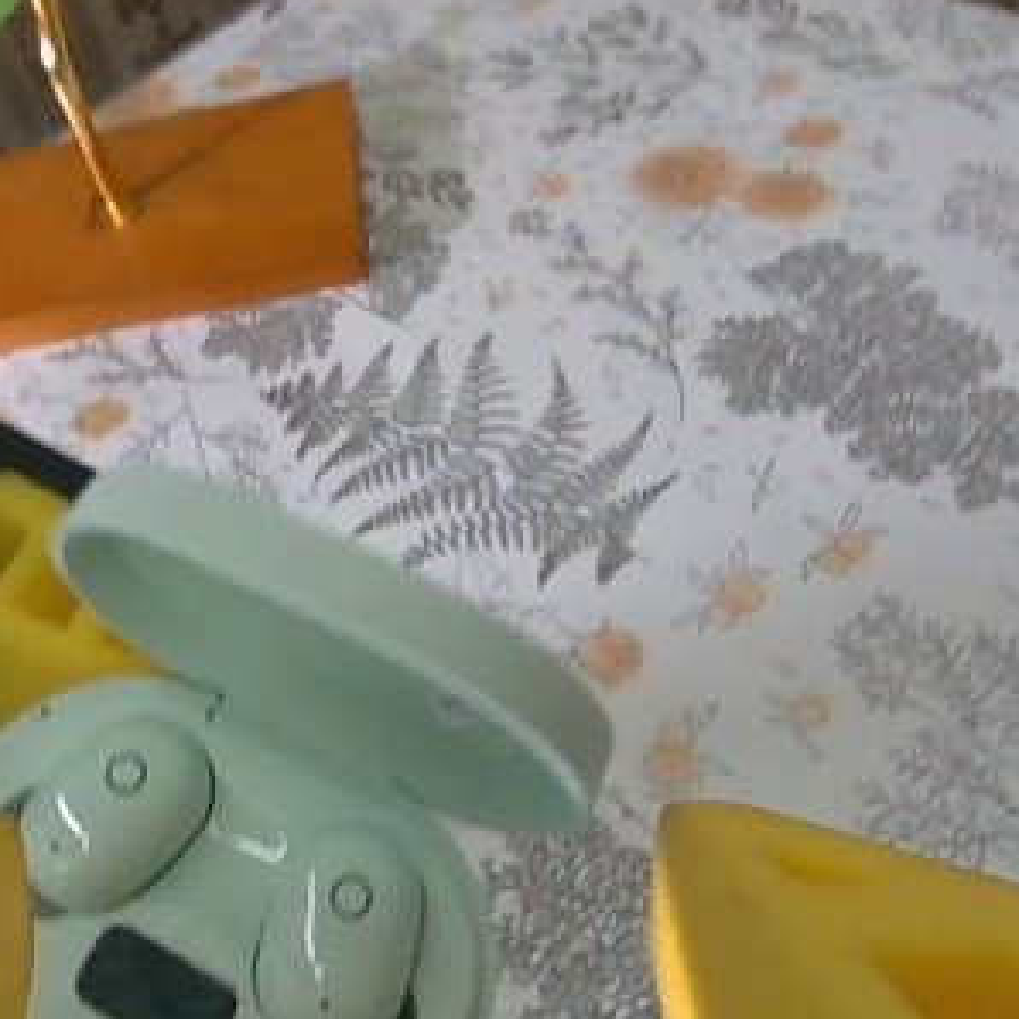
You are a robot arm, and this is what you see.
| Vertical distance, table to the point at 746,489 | 0 millimeters |
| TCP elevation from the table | 268 millimeters |
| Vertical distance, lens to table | 358 millimeters |
